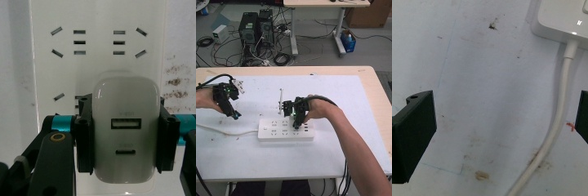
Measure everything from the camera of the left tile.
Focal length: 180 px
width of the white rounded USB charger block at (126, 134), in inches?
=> 1.2 inches, roughly.
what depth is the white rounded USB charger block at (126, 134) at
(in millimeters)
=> About 83 millimeters.
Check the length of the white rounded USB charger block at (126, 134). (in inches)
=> 2.1 inches or so.
